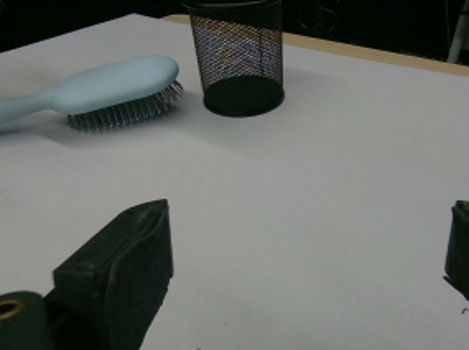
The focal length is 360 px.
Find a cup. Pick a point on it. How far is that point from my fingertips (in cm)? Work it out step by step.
Where the fingertips would meet: pixel (305, 217), depth: about 11.2 cm
Cup: pixel (237, 27), depth: about 28.7 cm
Ahead = object depth - fingertip depth = 28.7 - 11.2 = 17.5 cm
Right of the fingertips: about -4.1 cm
Down from the fingertips: about -14.3 cm
Total distance = sqrt(ahead^2 + right^2 + down^2) = sqrt(17.5^2 + (-4.1)^2 + (-14.3)^2) = 23.0 cm
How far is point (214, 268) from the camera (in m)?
0.209
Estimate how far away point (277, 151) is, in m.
0.295
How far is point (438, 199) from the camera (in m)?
0.245
